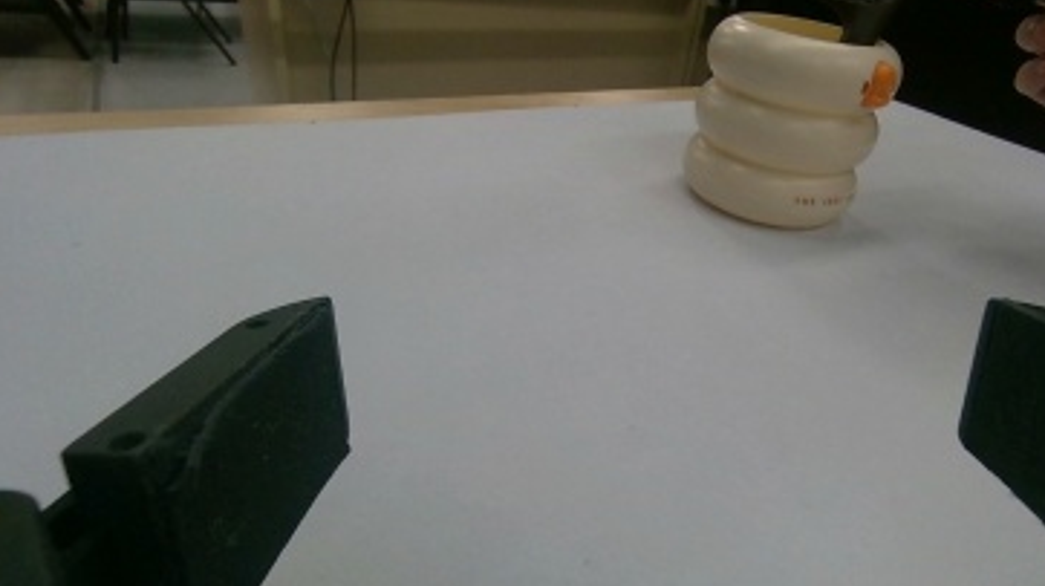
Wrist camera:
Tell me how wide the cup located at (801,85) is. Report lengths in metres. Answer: The cup located at (801,85): about 0.098 m.
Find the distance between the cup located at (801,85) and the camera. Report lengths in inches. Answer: 12.0 in from the camera.
